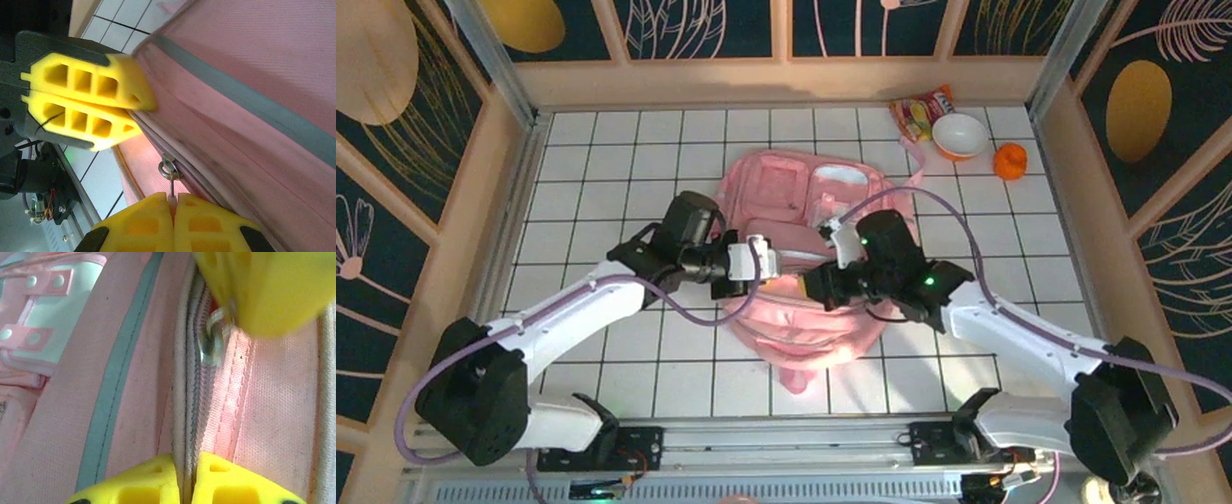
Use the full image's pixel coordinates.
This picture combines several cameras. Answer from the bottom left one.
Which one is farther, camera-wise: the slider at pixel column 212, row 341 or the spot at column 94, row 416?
The spot at column 94, row 416.
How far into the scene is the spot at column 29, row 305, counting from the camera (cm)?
24.5 centimeters.
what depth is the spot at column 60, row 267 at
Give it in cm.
24.2 centimeters.
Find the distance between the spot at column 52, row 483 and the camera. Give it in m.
0.149 meters.
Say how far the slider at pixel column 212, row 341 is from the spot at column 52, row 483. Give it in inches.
4.5 inches.
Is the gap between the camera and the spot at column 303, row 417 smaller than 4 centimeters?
No.
